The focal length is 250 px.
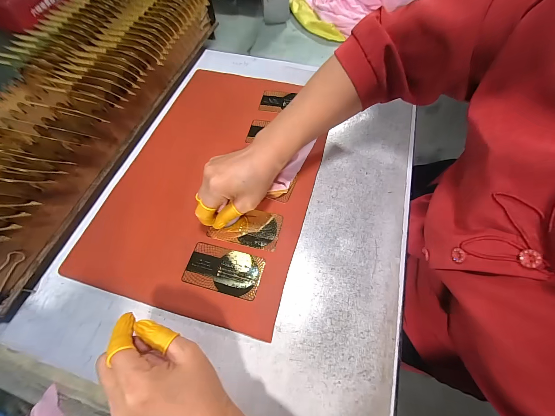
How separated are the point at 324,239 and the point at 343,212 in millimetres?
45

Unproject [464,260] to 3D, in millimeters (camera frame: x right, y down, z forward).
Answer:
(153, 42, 208)

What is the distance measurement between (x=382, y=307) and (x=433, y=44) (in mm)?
257

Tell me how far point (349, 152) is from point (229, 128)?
22.1cm

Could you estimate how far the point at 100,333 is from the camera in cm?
27.1

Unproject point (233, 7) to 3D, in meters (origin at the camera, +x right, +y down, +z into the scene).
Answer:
(-0.105, -0.476, 0.606)

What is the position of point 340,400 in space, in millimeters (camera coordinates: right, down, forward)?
(58, 178, 236)

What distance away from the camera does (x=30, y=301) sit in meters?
0.29

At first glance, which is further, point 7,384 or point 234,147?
point 234,147

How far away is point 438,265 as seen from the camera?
23.4 centimetres

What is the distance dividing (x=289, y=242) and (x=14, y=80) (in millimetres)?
452

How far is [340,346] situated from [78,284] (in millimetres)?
301

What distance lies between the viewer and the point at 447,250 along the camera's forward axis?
0.22 m

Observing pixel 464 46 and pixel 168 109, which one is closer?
pixel 464 46

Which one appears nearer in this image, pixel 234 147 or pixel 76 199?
pixel 76 199

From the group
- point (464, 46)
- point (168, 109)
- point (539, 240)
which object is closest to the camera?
point (539, 240)

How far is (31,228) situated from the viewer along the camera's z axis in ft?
0.92

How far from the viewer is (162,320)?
27.5cm

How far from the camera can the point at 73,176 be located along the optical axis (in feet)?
1.03

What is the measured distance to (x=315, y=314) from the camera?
272 millimetres

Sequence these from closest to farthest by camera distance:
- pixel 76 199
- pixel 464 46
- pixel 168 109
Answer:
pixel 464 46 → pixel 76 199 → pixel 168 109

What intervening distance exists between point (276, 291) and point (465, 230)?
0.617ft

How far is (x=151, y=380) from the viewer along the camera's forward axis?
18.4 cm
